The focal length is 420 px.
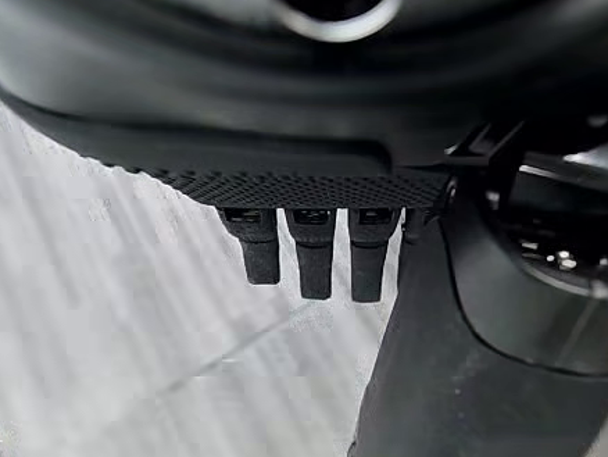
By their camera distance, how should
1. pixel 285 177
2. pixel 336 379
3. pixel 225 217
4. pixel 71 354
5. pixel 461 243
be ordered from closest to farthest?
pixel 461 243
pixel 285 177
pixel 225 217
pixel 336 379
pixel 71 354

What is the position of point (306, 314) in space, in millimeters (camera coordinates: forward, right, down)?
(629, 3, 130)

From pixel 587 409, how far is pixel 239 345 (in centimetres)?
63.9

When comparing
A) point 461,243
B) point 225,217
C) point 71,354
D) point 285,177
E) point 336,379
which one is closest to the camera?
point 461,243

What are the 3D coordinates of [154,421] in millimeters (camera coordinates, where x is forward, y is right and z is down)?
(664, -234, 305)

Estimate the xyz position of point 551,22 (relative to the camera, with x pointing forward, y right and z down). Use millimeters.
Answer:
(44, 25, -21)

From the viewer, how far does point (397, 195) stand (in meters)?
0.076

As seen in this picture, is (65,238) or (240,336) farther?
(65,238)

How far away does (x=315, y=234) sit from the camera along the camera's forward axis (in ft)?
0.485

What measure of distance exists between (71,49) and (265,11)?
22 mm

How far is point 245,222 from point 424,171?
3.28 inches

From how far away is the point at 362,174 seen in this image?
67mm

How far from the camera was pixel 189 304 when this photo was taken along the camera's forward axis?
699mm

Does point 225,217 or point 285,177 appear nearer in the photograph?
point 285,177

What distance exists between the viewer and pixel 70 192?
0.842m

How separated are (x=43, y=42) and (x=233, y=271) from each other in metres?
0.648

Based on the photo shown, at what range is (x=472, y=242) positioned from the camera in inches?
1.99

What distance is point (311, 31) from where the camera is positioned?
48 millimetres

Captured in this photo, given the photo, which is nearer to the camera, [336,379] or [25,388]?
[336,379]

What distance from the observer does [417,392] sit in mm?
57

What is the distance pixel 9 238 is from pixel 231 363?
517mm

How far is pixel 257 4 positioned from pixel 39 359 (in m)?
0.886

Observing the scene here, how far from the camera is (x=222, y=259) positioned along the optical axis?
0.701 m
